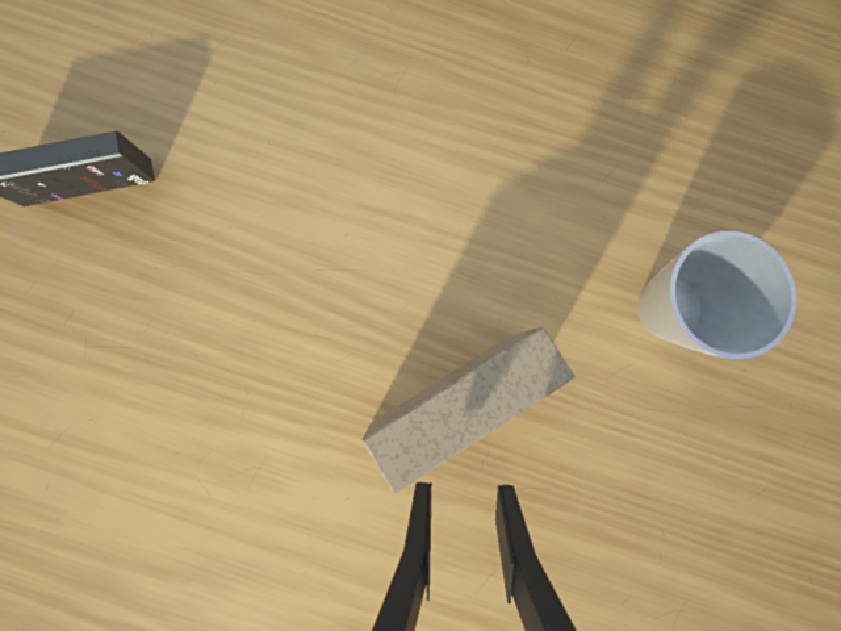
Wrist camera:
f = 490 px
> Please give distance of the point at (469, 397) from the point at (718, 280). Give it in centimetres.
13.6cm
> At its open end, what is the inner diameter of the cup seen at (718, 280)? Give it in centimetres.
4.7cm
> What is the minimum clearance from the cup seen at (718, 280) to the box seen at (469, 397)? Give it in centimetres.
4.9cm
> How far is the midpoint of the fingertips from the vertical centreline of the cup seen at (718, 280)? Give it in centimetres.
13.1cm
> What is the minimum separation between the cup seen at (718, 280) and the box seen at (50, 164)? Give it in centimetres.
23.1cm
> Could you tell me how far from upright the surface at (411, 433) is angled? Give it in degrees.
90 deg
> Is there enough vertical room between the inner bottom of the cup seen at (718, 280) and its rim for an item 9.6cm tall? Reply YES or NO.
NO
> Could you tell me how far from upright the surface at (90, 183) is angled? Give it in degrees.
0 deg
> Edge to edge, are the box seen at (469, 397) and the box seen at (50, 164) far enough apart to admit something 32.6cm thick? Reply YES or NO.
NO
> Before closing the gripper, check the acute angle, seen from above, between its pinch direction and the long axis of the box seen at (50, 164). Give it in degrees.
14 deg
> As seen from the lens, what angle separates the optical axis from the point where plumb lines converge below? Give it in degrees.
7 deg
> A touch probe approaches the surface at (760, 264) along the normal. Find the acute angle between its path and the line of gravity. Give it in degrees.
80 deg
